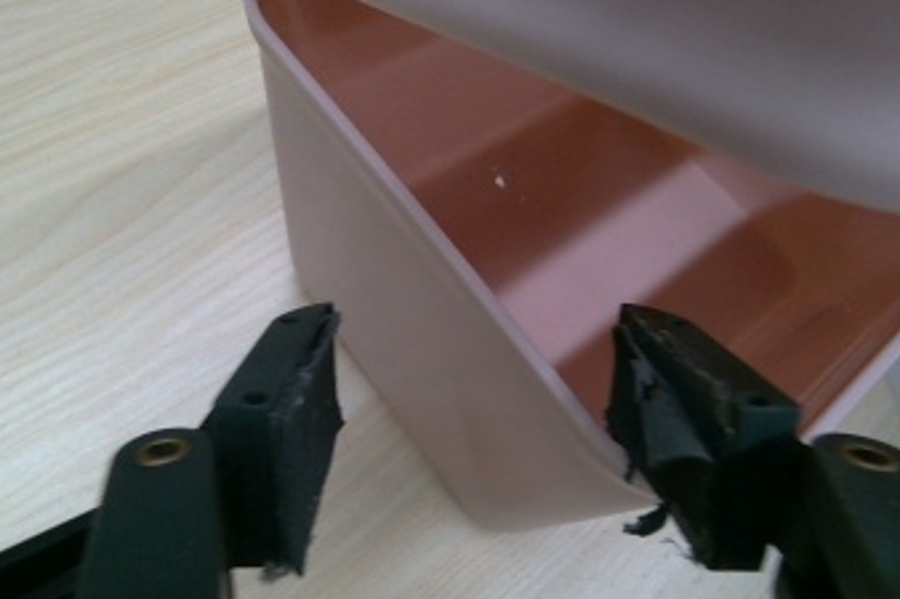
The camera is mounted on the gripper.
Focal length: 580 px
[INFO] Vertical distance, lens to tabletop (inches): 8.6
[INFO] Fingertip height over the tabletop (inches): 4.5
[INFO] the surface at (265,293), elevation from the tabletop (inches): 0.0
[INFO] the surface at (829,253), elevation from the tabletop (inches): 0.7
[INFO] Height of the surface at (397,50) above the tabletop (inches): 2.8
